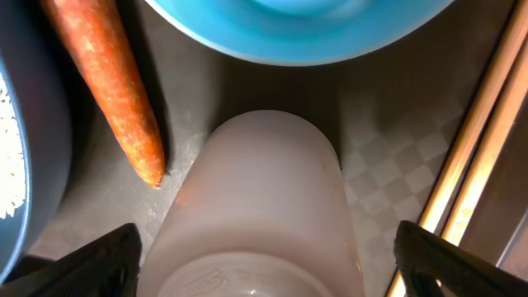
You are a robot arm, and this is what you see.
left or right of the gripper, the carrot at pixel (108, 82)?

Left

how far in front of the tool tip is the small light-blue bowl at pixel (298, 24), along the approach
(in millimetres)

About 55 millimetres

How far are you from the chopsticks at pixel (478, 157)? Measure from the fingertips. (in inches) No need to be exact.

About 4 inches

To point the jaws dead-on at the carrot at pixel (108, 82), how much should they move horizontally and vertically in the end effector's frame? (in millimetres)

Left 64 millimetres and up 49 millimetres

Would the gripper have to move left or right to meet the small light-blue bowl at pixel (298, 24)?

Right

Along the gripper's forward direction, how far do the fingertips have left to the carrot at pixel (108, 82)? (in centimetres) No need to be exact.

About 4 centimetres

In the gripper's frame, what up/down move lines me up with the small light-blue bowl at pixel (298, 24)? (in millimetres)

Up 72 millimetres

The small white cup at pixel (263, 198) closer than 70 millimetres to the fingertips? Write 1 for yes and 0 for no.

1

